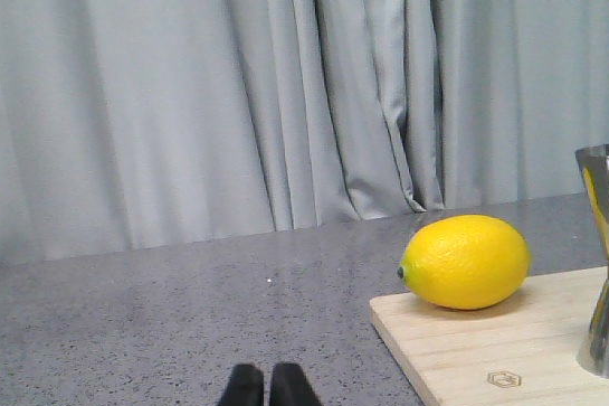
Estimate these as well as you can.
Up or down in the image: which way must the lemon move to reach the steel jigger? Answer: up
From the lemon, is the gripper toward the right or left edge of the image? Answer: left
gripper right or left of the steel jigger? Answer: left
